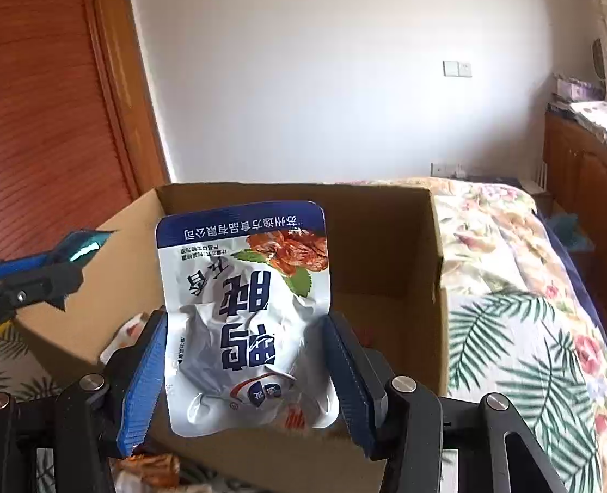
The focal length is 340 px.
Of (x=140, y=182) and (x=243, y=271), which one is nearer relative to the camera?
(x=243, y=271)

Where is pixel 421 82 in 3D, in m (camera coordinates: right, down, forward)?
(0.687, -0.880, 1.622)

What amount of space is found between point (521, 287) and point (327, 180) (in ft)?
4.958

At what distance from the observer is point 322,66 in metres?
1.688

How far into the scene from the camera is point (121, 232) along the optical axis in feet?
1.018

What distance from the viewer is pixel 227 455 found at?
0.500 ft

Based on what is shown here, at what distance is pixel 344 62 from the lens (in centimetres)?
165.4

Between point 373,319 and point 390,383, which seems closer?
point 390,383

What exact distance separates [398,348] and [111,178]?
1152mm

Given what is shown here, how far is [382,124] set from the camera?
1803 millimetres

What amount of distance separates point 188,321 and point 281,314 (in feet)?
0.107

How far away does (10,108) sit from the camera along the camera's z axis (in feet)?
1.987

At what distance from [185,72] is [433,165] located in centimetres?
164.5

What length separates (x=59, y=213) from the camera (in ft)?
2.744

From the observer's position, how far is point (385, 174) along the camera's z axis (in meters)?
1.967

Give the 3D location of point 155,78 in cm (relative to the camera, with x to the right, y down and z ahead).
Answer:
(-95.3, -113.1, 188.3)

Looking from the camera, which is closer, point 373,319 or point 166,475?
point 166,475

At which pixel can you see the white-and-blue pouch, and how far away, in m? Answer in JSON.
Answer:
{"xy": [250, 317], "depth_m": 0.108}
